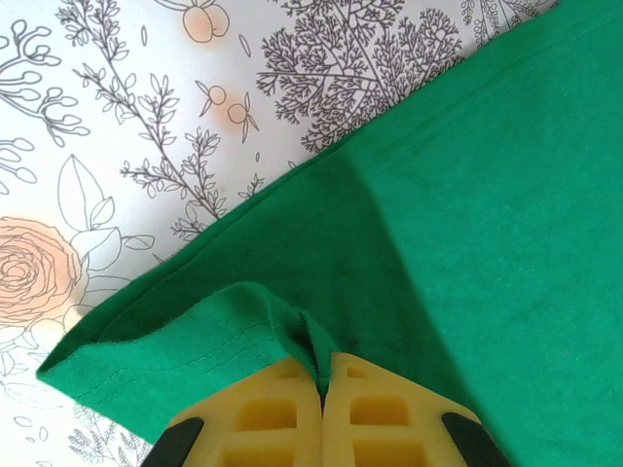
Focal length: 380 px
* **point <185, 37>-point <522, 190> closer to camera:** Point <185, 37>
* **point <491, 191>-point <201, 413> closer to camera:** Point <201, 413>
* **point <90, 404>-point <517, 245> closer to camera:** Point <90, 404>
